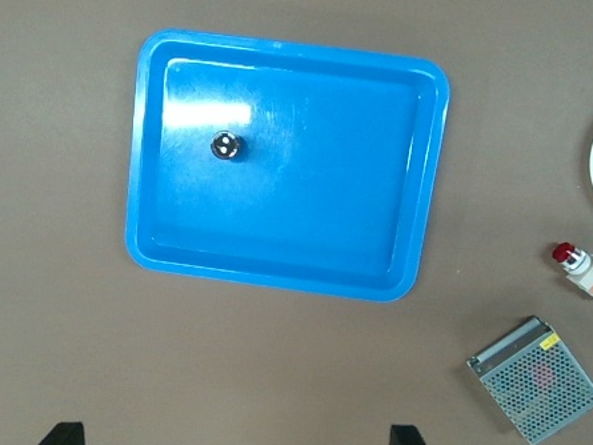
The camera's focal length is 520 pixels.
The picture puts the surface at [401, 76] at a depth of 57.2 centimetres.
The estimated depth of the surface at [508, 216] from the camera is 60.7 centimetres.
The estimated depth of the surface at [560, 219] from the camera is 60.7 centimetres.
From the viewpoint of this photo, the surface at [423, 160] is 57.6 centimetres away.
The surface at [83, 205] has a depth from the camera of 60.7 centimetres.
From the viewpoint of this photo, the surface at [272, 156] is 59.9 centimetres away.
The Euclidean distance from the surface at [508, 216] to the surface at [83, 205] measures 49.8 centimetres.
